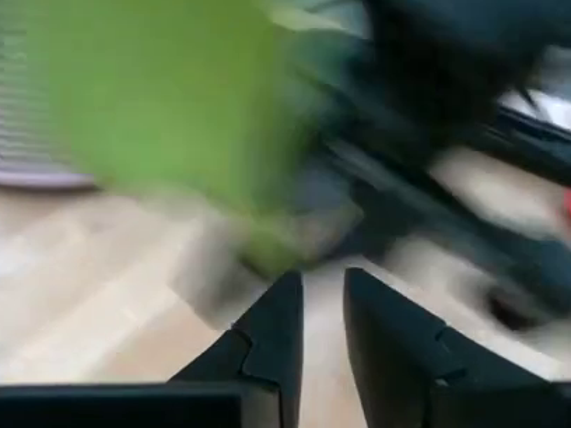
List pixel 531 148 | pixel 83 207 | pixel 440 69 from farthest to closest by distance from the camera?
pixel 531 148
pixel 83 207
pixel 440 69

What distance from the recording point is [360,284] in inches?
3.80

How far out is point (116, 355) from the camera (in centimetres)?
29.1

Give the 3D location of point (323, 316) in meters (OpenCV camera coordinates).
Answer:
(0.027, 0.072, 0.321)

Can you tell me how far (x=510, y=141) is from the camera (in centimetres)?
45.8

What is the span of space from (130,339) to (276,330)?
0.837ft

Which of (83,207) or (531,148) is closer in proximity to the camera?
(83,207)

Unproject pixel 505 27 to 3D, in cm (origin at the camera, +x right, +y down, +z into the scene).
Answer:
(5.4, -4.6, 11.1)

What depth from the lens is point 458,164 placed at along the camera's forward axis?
0.460 m

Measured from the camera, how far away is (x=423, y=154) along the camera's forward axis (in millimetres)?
149

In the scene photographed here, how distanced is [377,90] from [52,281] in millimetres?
289

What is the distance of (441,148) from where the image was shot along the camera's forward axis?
15.2 centimetres

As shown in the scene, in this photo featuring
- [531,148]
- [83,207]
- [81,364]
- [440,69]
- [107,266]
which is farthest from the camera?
[531,148]

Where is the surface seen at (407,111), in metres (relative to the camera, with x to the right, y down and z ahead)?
(0.038, -0.032, 0.141)

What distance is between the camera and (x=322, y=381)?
288mm

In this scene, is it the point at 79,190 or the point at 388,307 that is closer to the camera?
the point at 388,307

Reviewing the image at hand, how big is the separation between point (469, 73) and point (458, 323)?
244mm

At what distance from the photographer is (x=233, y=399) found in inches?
1.39

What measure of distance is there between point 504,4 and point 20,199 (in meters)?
0.399

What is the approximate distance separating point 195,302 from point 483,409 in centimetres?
29.1

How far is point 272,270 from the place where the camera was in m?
0.160

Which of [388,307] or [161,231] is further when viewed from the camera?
[161,231]

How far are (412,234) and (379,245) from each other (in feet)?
0.039
